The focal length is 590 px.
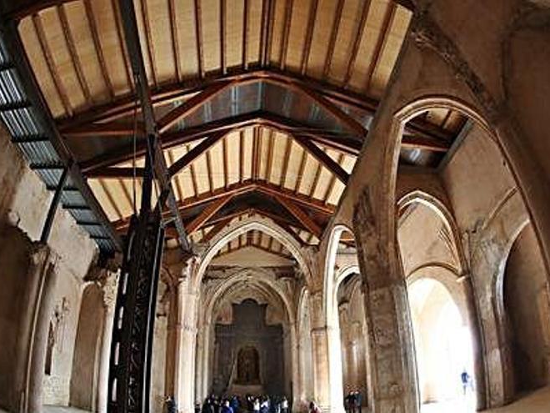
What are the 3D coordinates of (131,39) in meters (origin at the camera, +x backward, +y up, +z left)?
(-9.95, 2.84, 2.45)

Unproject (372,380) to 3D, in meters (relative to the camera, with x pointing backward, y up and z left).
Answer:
(-13.32, -3.92, -2.21)

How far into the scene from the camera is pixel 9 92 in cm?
1054

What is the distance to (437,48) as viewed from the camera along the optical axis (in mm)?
9523

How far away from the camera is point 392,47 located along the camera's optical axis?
12.4m

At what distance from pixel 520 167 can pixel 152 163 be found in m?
6.99

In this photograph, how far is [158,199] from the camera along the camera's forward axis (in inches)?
479

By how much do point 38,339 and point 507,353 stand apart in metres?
11.0

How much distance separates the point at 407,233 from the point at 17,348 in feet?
38.5

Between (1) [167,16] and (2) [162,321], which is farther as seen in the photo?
(2) [162,321]

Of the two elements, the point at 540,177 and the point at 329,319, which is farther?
the point at 329,319

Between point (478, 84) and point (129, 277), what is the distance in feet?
21.2

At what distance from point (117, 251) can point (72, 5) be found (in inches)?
410

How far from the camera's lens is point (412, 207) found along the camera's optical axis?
59.0 feet

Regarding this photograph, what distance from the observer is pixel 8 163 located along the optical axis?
12.3m

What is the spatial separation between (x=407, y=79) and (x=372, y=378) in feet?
21.7

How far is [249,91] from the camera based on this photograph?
1600cm

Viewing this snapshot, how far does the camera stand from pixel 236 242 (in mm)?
26857

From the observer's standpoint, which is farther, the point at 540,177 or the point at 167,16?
the point at 167,16

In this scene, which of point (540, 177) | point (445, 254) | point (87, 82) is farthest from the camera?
point (445, 254)

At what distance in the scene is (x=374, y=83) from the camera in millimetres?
13689

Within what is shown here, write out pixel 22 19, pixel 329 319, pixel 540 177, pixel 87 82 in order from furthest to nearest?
pixel 329 319, pixel 87 82, pixel 22 19, pixel 540 177

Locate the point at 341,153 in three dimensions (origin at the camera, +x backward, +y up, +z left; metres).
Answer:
(-16.72, 1.51, -1.88)
